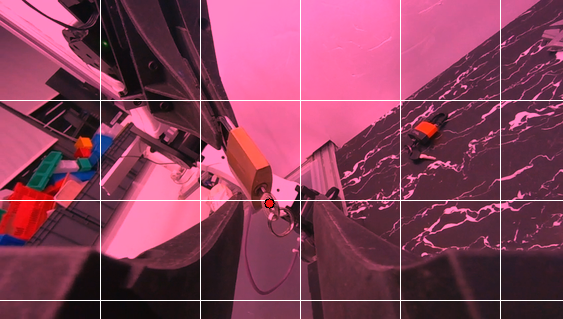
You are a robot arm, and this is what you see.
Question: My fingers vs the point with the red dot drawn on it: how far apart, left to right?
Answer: 0.1 cm to the right

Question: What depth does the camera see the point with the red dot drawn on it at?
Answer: ~15.3 cm

